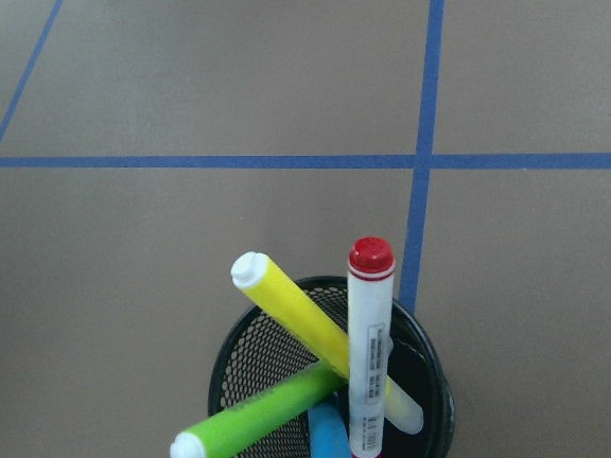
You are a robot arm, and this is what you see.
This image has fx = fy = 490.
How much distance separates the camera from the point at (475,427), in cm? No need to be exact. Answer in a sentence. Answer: From the lens, the point at (475,427) is about 24 cm away.
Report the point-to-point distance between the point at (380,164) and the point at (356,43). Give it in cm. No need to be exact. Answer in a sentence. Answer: The estimated distance from the point at (356,43) to the point at (380,164) is 10 cm.
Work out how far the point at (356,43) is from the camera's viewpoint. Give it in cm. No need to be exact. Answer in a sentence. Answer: The camera is separated from the point at (356,43) by 36 cm.
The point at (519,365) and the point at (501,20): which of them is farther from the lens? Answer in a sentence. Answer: Comparing the point at (519,365) with the point at (501,20), the object at greater depth is the point at (501,20).
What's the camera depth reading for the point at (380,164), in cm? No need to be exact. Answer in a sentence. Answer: Along the camera's viewing axis, the point at (380,164) is 32 cm out.
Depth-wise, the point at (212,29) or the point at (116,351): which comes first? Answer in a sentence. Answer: Of the two, the point at (212,29) and the point at (116,351), the one nearest the camera is the point at (116,351).
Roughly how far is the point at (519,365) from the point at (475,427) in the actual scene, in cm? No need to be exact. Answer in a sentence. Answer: Going straight from the point at (519,365) to the point at (475,427) covers 4 cm.
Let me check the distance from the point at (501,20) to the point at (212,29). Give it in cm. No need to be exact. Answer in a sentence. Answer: In the real scene, the point at (501,20) and the point at (212,29) are separated by 23 cm, point to point.
